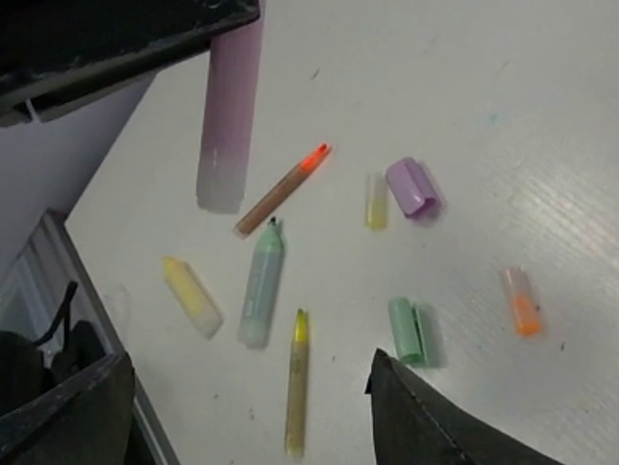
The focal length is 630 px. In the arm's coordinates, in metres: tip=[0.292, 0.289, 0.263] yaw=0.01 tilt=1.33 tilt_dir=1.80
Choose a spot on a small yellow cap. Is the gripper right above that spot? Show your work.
Small yellow cap: pixel (377, 200)
Where the gripper would land: (586, 458)
Gap right in the image ≈ -0.109 m
Gap up in the image ≈ 0.186 m
Image right, in the arm's axes = (cos(yaw), sin(yaw)) = (cos(0.01), sin(0.01)) = (1.000, 0.010)
Image up, in the arm's axes = (-sin(yaw), cos(yaw)) = (-0.010, 1.000)
Move = gap right × image right + gap up × image up = -0.109 × (1.000, 0.010) + 0.186 × (-0.010, 1.000) = (-0.111, 0.185) m
New position = tip + move = (0.292, 0.289) + (-0.111, 0.185) = (0.181, 0.474) m
Length of the move = √((-0.111)² + 0.185²) = 0.216 m
Lined up (within 0.02 m)? 0.216 ≥ 0.02, so no
